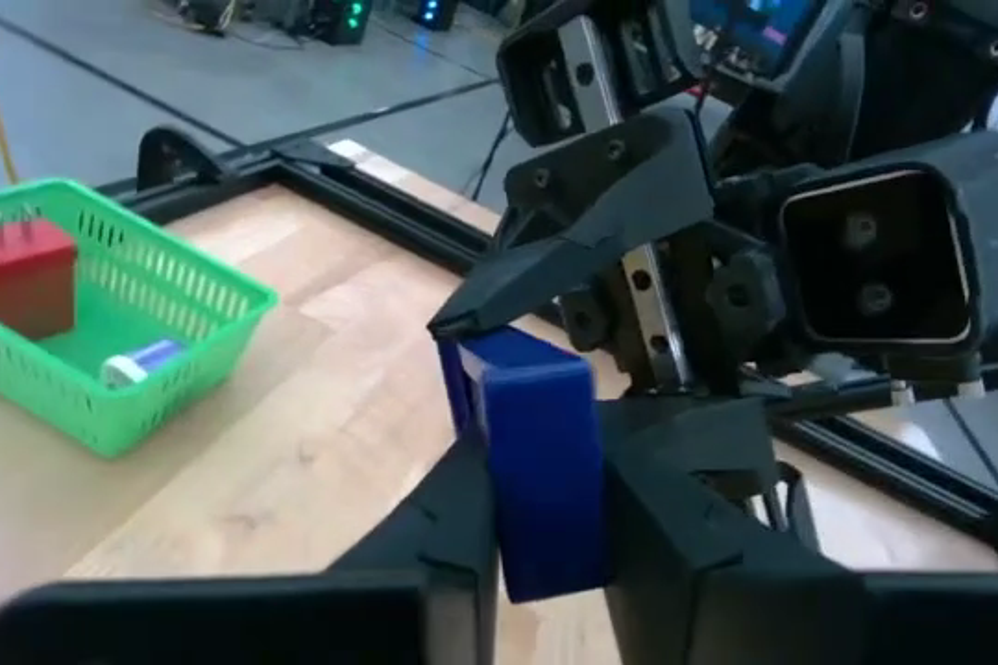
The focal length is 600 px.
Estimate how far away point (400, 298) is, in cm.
47.8
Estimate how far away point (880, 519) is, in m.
0.470
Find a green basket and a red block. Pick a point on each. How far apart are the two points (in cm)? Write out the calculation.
Green basket: at (158, 292), depth ≈ 34.5 cm
Red block: at (10, 261), depth ≈ 27.4 cm
Gap across the image ≈ 3.2 cm
Depth gap = 34.5 − 27.4 = 7.1 cm
Straight-line distance = √(gap across the image² + depth gap²) = √(3.2² + 7.1²) = 7.8 cm
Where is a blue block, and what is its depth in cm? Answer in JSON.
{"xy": [520, 385], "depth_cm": 8.3}
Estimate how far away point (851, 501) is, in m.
0.476
